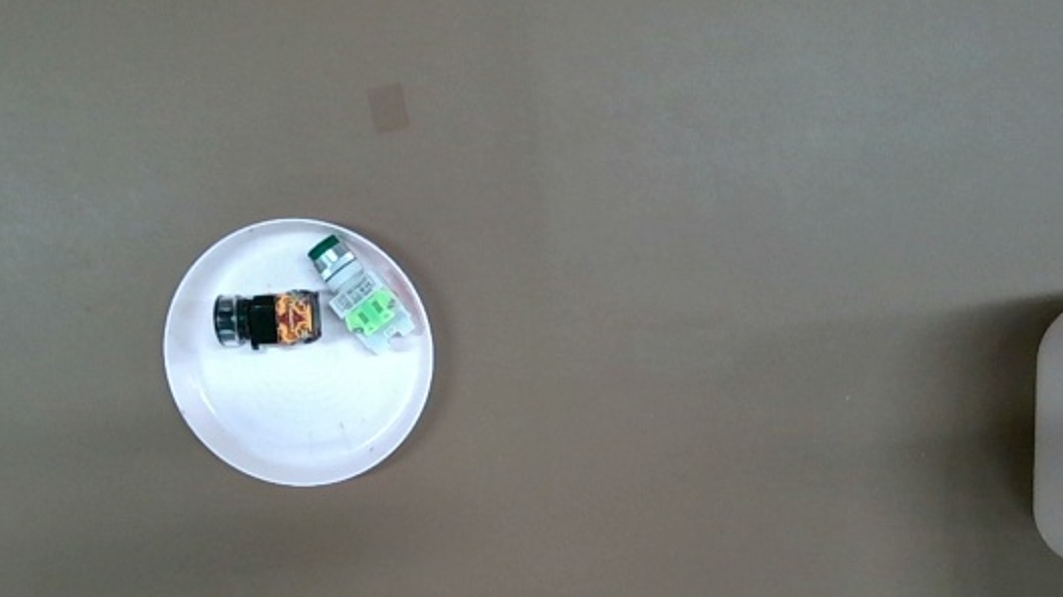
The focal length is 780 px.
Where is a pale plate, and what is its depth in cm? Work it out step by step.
Position in the image: (308, 415)
Edges: (165, 352), (433, 352)
Size in pixels = 433 - 165 = 268 px
Physical size ≈ 18.6 cm
Depth = focal length * physical size / size in pixels = 780 * 18.6 / 268 = 54.1 cm
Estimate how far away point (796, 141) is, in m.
0.52
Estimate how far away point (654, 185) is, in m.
0.53
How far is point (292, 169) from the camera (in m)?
0.53
